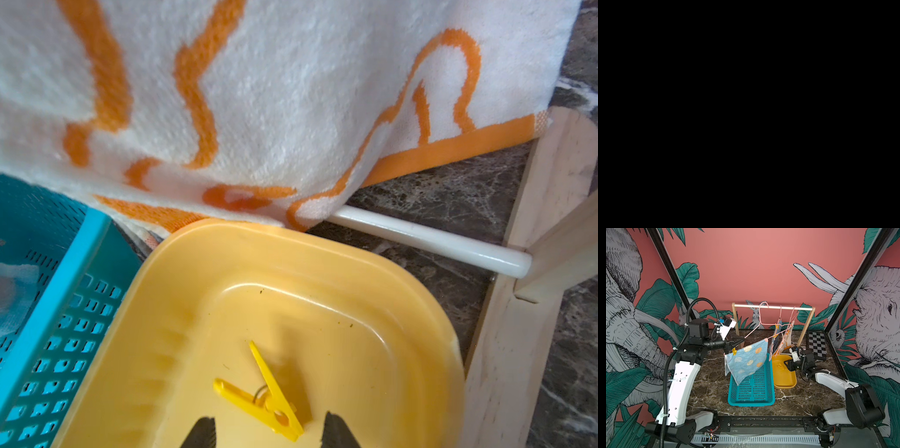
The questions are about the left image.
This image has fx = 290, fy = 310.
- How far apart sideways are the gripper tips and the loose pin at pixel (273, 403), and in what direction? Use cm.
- 0.4 centimetres to the right
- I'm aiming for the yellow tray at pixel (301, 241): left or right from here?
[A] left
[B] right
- [B]
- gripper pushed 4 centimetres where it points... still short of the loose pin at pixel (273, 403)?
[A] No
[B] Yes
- [B]
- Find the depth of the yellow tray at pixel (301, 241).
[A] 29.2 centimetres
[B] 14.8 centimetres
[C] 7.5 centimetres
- [B]
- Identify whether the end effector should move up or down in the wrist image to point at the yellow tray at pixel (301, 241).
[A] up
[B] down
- [A]
